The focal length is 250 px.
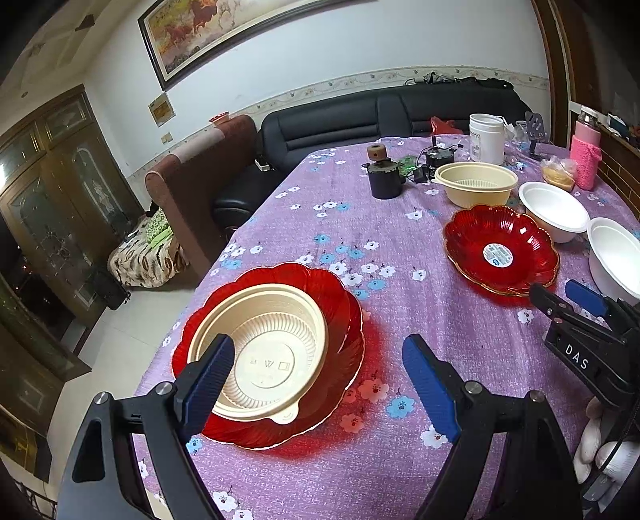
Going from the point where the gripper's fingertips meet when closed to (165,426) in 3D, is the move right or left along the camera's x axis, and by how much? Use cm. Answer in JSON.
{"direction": "left", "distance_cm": 4.4}

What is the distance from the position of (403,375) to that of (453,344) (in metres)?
0.055

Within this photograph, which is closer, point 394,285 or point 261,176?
point 394,285

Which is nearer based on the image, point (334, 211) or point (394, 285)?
point (394, 285)

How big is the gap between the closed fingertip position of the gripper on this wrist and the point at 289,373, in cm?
12.0

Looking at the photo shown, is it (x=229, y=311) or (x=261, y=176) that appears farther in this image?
(x=261, y=176)

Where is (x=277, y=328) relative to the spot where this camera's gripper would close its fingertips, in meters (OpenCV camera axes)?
(-0.046, 0.032, 0.138)

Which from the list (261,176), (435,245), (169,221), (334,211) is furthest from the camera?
(261,176)

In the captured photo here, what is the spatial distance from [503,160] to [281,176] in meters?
1.354

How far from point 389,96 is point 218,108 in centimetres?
135.8

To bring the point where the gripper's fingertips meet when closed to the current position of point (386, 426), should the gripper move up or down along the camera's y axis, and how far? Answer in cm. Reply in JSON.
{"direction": "down", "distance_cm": 9.4}

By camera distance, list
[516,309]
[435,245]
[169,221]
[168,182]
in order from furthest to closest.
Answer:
1. [169,221]
2. [168,182]
3. [435,245]
4. [516,309]

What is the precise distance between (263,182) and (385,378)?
142.3 cm

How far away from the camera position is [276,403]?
15.9cm

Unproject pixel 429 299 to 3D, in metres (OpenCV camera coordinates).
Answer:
(0.118, 0.033, 0.242)

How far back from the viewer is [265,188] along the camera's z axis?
1396 millimetres

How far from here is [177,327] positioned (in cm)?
31.1

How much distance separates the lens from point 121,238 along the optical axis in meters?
2.287

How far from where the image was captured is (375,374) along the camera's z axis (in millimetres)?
204

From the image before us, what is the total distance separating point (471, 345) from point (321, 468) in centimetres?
17.1

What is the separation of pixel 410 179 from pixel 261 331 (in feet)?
1.265

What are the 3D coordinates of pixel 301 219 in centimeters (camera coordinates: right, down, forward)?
(-3.2, -8.7, 42.8)

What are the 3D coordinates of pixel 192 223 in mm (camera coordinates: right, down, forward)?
(-702, -250, 1223)

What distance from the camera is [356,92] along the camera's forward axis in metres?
1.301

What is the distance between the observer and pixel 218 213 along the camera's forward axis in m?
1.327

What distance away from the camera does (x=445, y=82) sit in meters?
1.046

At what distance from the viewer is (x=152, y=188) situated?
1043mm
